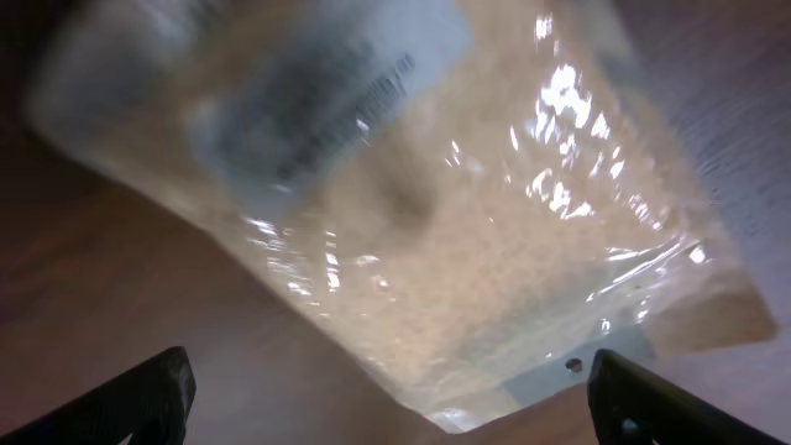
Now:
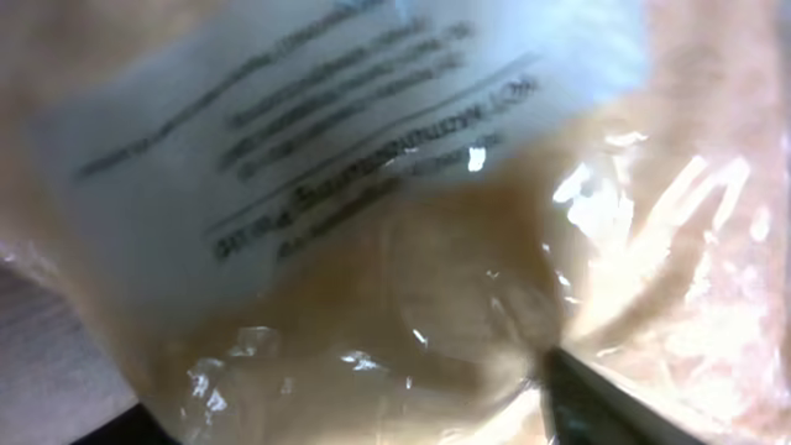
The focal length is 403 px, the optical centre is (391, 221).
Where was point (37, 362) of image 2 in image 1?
[208, 283]
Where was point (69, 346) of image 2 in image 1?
[222, 269]
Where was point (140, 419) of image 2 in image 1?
on the gripper
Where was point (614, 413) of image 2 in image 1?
on the gripper
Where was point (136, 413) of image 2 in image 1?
on the gripper
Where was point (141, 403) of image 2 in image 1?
on the gripper
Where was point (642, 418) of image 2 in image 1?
on the gripper
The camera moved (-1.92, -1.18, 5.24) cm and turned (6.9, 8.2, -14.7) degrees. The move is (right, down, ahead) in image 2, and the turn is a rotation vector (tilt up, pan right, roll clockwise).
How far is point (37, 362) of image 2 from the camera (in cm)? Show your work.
Match in image 1: (208, 283)
Lens distortion: small
With the camera's turn undone = (208, 283) rotated by (-6.9, -8.2, 14.7) degrees = (111, 279)
Disparity in y = 279 - 362 = -83 px
Pixels from centre = 279 - 221 = 58 px
Depth = (focal length × move down - pixels from centre × move ahead) / disparity = (403 × (-1.18) - 58 × 5.24) / (-83) = (-475.54 - 303.92) / (-83) = -779.46 / (-83) = 9.4 cm
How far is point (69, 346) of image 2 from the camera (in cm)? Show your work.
Match in image 1: (222, 269)
Lens distortion: small
With the camera's turn undone = (222, 269) rotated by (-6.9, -8.2, 14.7) degrees = (132, 267)
Disparity in y = 267 - 346 = -79 px
Pixels from centre = 267 - 221 = 46 px
Depth = (focal length × move down - pixels from centre × move ahead) / disparity = (403 × (-1.18) - 46 × 5.24) / (-79) = (-475.54 - 241.04) / (-79) = -716.58 / (-79) = 9.1 cm
